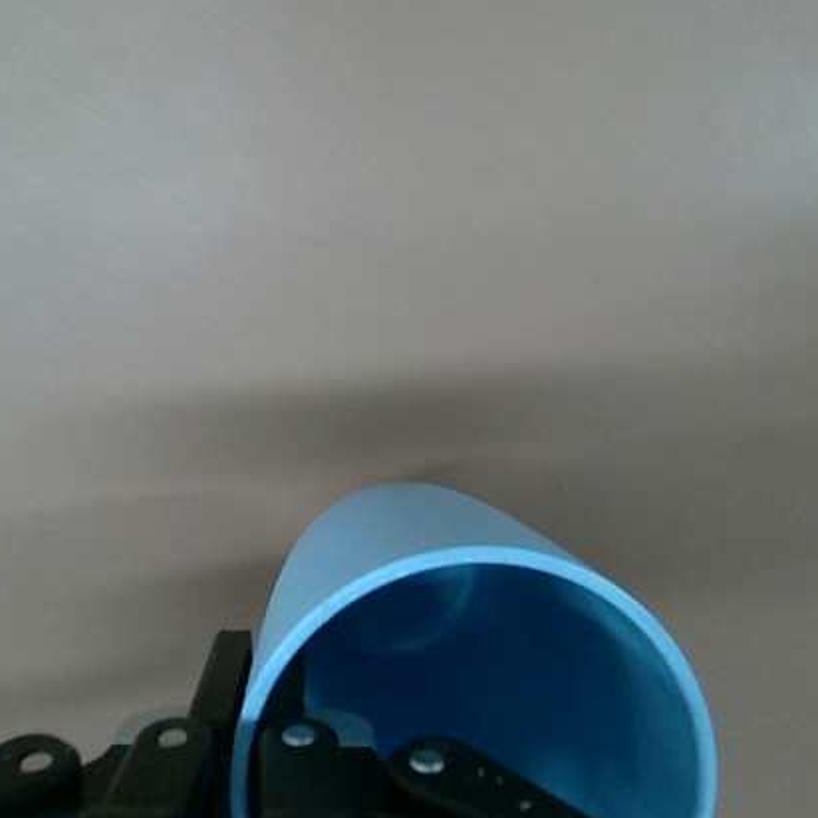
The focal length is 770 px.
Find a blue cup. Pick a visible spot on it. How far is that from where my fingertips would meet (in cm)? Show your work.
Where the fingertips would meet: at (255, 678), depth ≈ 16.4 cm
Blue cup: at (437, 618), depth ≈ 24.0 cm
Ahead = object depth − fingertip depth = 24.0 − 16.4 = 7.6 cm
Right of the fingertips ≈ 5.2 cm
Down from the fingertips ≈ 1.0 cm
Total distance = √(ahead² + right² + down²) = √(7.6² + 5.2² + 1.0²) = 9.3 cm
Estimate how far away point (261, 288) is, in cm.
26.1
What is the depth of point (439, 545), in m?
0.132
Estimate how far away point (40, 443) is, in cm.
26.4
